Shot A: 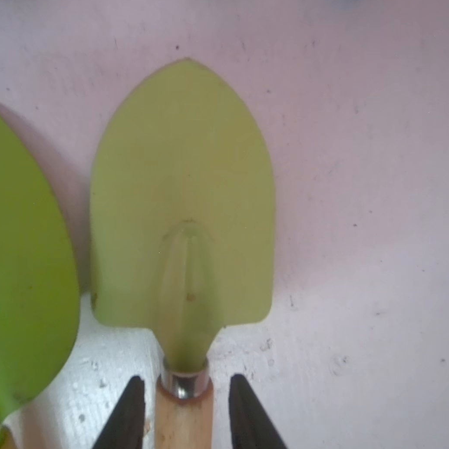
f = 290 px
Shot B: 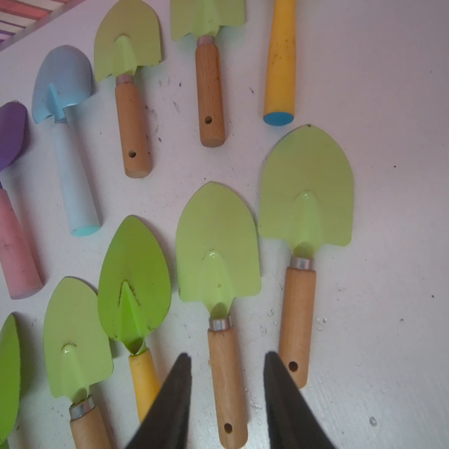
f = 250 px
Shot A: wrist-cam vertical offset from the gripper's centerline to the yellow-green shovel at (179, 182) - Up 5.2 centimeters.
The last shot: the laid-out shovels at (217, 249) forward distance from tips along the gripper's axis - 12.3 centimeters.
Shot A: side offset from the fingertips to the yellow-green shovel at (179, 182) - Left 0.3 centimeters.
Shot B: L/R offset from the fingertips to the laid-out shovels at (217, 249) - Left 0.9 centimeters.
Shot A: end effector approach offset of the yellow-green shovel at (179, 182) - 4.5 centimeters.
